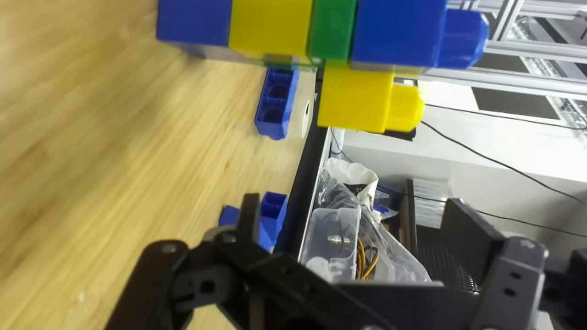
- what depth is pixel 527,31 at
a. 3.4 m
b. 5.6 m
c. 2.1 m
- a
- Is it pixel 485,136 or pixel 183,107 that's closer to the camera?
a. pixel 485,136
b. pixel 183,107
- b
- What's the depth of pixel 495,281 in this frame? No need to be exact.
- 0.1 m.
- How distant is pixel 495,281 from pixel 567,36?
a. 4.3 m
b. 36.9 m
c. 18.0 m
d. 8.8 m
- a
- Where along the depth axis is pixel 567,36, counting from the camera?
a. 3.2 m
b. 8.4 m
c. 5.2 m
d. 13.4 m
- a
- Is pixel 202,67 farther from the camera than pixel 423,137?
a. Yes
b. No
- b
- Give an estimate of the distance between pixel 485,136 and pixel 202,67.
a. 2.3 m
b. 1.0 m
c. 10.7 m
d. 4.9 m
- a
